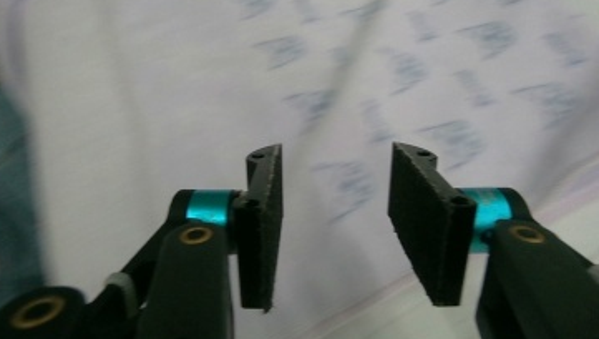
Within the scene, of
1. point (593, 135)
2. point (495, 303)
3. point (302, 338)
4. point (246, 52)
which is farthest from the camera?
point (246, 52)

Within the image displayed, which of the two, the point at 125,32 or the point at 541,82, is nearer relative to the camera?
the point at 541,82

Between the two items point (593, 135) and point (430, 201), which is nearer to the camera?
point (430, 201)

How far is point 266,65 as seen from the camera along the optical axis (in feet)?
0.73

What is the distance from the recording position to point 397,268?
157 mm

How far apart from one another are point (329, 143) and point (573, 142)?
12.2 centimetres

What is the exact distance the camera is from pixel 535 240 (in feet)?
0.22

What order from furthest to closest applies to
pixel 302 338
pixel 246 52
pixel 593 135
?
pixel 246 52
pixel 593 135
pixel 302 338

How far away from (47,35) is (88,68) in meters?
0.06

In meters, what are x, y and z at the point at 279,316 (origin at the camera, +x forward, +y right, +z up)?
(0.152, -0.008, -0.061)

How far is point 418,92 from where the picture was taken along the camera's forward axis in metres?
0.20

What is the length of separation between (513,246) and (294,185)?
0.403 ft

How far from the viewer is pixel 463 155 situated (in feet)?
0.59

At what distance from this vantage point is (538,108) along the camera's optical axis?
190 millimetres

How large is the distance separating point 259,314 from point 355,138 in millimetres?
98

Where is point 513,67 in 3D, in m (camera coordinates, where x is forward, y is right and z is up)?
(0.205, 0.123, 0.059)

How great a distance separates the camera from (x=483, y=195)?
0.08 m

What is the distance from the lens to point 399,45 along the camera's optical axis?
0.726 feet

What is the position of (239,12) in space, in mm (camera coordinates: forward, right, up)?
(251, -42, 111)

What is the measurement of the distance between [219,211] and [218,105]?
14.2 cm

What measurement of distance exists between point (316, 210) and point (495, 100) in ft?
0.38

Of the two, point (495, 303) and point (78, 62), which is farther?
point (78, 62)

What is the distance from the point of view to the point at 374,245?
0.16 m
